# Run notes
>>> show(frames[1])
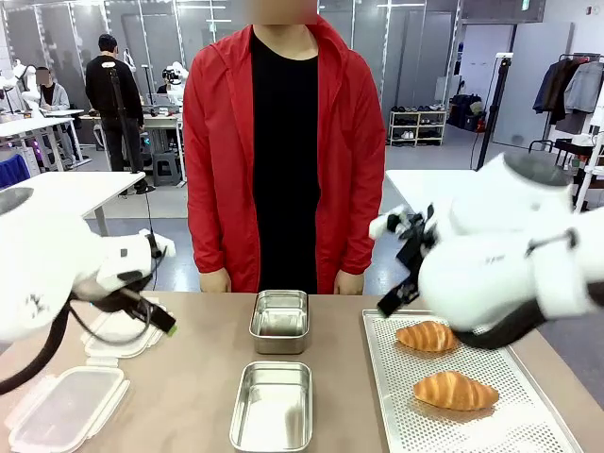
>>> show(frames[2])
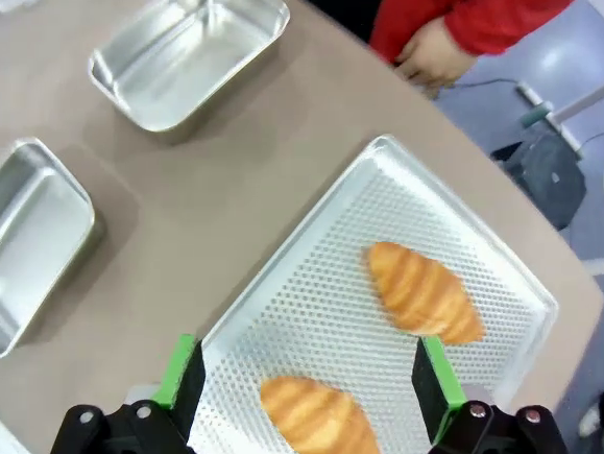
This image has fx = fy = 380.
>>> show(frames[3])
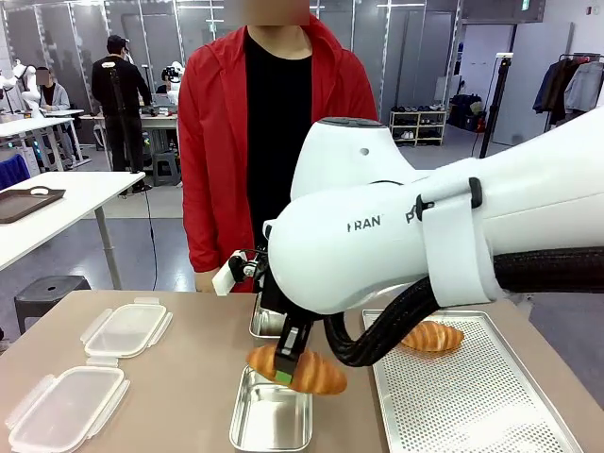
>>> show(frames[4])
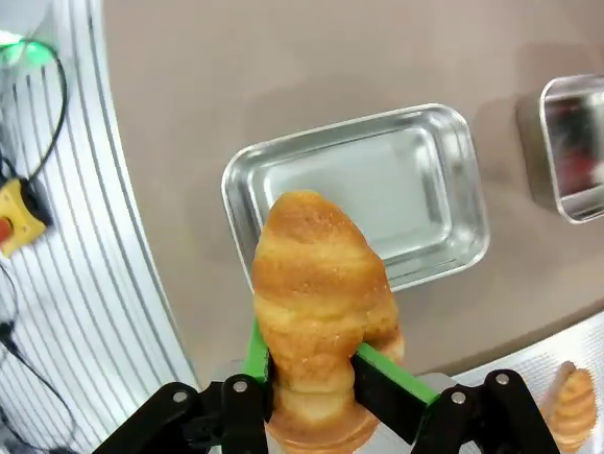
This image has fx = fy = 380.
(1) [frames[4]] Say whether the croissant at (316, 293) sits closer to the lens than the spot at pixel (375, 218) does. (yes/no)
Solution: yes
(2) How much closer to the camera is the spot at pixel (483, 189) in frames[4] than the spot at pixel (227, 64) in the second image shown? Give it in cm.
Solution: 5.7 cm
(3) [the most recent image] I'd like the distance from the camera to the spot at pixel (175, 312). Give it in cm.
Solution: about 32.9 cm
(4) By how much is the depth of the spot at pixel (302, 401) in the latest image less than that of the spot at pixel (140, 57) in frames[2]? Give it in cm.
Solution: 24.2 cm
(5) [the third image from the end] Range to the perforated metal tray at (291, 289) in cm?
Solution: about 35.2 cm
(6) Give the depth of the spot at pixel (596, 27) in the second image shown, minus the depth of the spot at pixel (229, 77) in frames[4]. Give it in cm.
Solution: 156.7 cm
